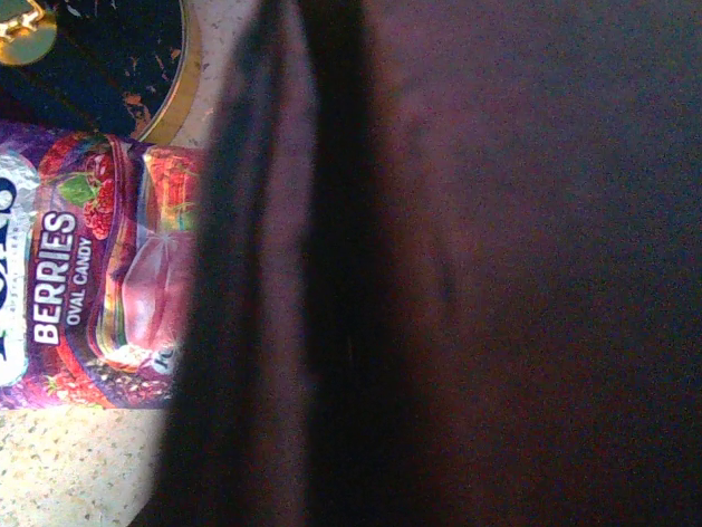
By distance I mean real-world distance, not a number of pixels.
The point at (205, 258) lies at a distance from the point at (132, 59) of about 0.104 meters.
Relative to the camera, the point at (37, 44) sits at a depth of 0.197 meters.
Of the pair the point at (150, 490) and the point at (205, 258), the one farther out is the point at (150, 490).
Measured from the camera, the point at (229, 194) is 0.180 meters away.
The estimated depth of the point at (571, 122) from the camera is 0.183 meters.
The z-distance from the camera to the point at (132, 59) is 0.200 meters.
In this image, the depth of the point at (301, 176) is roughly 0.187 meters.
